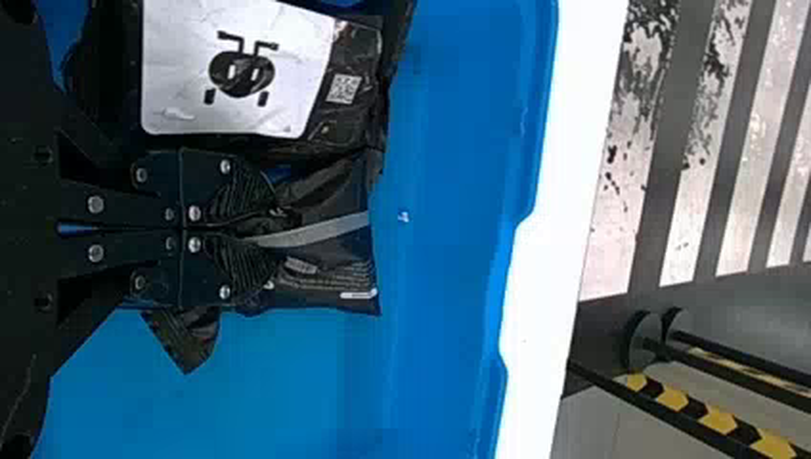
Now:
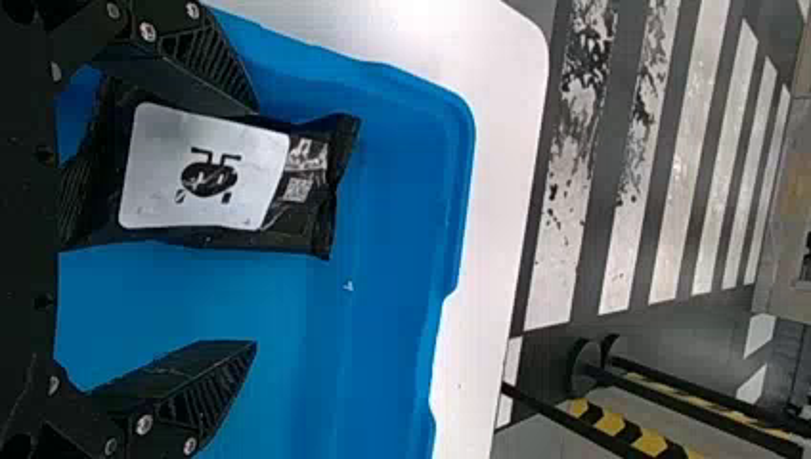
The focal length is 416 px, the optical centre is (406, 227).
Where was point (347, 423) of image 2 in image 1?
[404, 371]
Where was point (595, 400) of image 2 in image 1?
[655, 375]
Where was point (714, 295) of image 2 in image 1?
[793, 268]
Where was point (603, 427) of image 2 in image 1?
[665, 402]
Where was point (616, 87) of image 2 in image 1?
[686, 36]
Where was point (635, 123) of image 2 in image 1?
[707, 76]
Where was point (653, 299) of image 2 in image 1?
[721, 270]
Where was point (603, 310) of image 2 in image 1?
[665, 281]
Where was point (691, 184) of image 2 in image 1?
[770, 144]
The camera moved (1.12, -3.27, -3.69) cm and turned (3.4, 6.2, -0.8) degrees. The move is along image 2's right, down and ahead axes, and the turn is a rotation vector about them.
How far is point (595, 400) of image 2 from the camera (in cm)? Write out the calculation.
Match in image 1: (655, 375)
Lens distortion: small
Corrected for the turn = (655, 375) rotated by (-3.4, -6.2, 0.8) degrees = (600, 397)
Shift in x = 600 - 595 = 5 px, too small to triangulate
Depth: about 227.3 cm
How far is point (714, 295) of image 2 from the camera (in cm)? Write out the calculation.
Match in image 1: (793, 268)
Lens distortion: small
Corrected for the turn = (793, 268) rotated by (-3.4, -6.2, 0.8) degrees = (718, 293)
Shift in x = 718 - 714 = 4 px, too small to triangulate
Depth: about 386.2 cm
